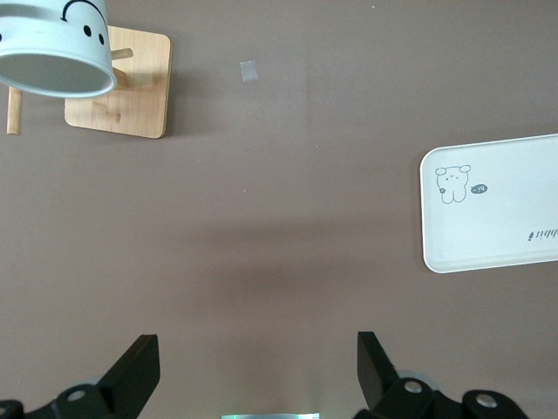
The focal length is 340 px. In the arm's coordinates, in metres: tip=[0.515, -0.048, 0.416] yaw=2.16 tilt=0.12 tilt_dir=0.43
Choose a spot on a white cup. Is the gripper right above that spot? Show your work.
White cup: at (55, 48)
Going straight down, the gripper lands at: (280, 198)
Gap right in the image ≈ -0.165 m
Gap up in the image ≈ 0.168 m
Image right, in the arm's axes = (cos(yaw), sin(yaw)) = (cos(2.16), sin(2.16)) = (-0.556, 0.831)
Image up, in the arm's axes = (-sin(yaw), cos(yaw)) = (-0.831, -0.556)
Move = gap right * image right + gap up * image up = -0.165 * (-0.556, 0.831) + 0.168 * (-0.831, -0.556) = (-0.048, -0.231) m
Target = tip + move = (0.515, -0.048) + (-0.048, -0.231) = (0.467, -0.279) m
Length of the move = sqrt((-0.048)^2 + (-0.231)^2) = 0.236 m
Lined up (within 0.02 m)? 0.236 >= 0.02, so no
